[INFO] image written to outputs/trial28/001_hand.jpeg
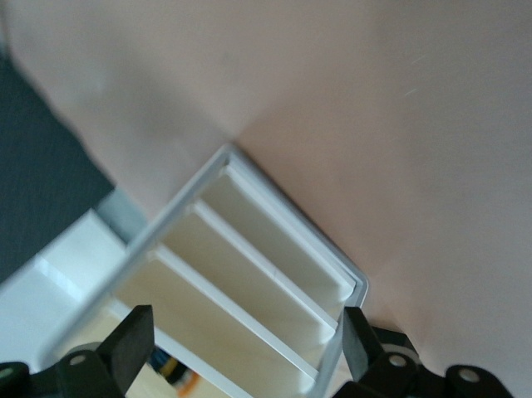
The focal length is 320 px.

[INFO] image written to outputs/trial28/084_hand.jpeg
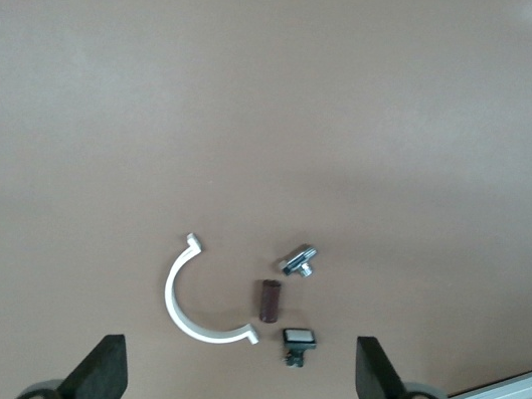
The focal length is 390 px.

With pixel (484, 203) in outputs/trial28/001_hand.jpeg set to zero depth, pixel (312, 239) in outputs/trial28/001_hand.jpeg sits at 15.8 cm.
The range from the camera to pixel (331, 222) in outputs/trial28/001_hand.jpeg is 41.7 cm.
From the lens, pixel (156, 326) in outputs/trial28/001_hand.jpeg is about 32.1 cm away.
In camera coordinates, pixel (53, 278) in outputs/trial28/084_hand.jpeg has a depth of 57.8 cm.
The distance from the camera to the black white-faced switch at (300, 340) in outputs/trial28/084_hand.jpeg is 60.3 cm.
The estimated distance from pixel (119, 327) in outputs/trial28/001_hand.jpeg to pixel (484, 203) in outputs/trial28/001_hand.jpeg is 29.9 cm.
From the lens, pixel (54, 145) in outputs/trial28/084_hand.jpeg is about 54.6 cm away.
